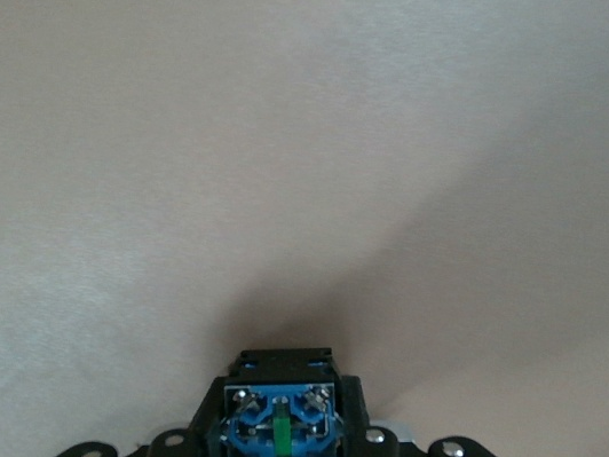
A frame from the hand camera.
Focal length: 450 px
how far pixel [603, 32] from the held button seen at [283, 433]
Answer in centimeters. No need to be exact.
17 cm
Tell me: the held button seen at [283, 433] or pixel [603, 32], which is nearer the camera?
The held button seen at [283, 433]
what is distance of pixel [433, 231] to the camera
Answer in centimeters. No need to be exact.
15 cm
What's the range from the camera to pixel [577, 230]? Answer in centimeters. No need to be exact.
16 cm
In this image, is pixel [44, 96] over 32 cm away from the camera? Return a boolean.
False
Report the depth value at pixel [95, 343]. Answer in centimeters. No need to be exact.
16 cm
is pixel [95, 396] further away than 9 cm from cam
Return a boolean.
True
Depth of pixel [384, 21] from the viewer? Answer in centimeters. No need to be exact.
15 cm
